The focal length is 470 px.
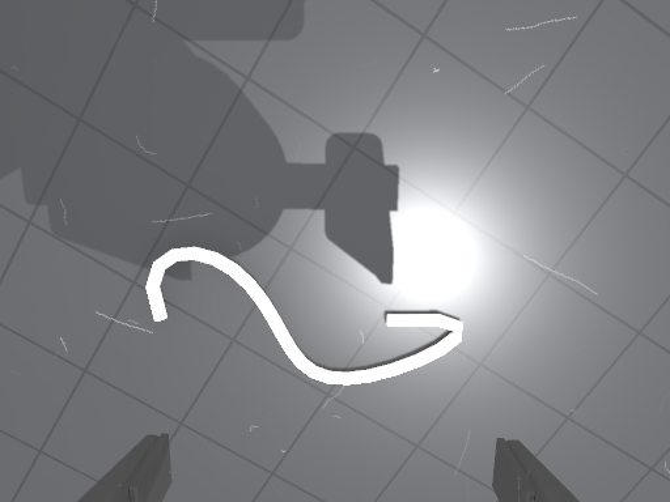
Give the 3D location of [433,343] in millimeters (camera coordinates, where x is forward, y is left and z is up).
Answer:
(202, -43, -40)

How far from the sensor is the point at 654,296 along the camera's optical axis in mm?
196

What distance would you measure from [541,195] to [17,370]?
23.7 centimetres

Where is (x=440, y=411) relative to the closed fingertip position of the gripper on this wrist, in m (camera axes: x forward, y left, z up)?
(0.101, -0.048, -0.023)

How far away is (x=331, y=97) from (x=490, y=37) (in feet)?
0.206

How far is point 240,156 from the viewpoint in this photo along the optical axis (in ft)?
0.608

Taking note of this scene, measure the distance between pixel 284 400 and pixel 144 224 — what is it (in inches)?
3.83

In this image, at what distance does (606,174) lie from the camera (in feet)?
0.607

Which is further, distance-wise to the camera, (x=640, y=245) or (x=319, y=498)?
(x=319, y=498)

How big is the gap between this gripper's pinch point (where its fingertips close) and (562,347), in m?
0.136

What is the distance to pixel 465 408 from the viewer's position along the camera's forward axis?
0.209m

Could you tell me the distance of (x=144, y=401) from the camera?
0.689ft

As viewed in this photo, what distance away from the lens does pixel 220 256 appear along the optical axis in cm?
19.0

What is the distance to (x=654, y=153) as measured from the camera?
0.183 metres

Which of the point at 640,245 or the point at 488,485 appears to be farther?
the point at 488,485

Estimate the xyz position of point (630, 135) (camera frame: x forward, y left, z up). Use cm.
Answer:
(18.1, -11.5, 4.5)

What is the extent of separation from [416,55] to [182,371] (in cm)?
16.4

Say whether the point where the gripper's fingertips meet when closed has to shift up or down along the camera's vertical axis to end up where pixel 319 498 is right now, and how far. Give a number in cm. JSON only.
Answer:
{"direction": "down", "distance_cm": 6.8}

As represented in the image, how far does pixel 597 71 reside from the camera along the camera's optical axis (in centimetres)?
17.6

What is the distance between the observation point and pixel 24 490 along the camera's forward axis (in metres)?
0.221

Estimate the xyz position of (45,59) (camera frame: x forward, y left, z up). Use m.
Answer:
(0.178, 0.111, 0.073)

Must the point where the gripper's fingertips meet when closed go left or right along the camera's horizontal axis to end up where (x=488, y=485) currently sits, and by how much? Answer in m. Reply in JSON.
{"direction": "right", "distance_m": 0.072}

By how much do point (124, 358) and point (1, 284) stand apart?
60mm

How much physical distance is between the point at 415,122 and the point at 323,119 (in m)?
0.036
